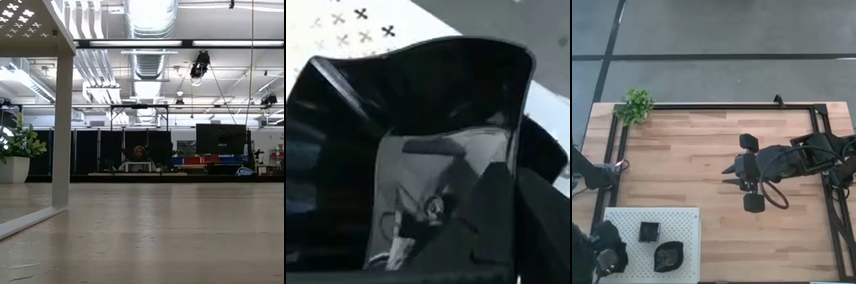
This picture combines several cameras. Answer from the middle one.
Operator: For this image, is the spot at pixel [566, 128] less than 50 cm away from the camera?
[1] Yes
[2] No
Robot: 1
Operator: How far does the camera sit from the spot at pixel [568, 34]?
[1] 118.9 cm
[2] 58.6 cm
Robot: 1
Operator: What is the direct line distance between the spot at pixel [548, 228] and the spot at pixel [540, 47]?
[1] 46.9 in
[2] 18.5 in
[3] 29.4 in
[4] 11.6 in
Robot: 1
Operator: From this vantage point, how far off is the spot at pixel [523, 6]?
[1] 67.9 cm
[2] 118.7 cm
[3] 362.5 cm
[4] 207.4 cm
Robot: 2
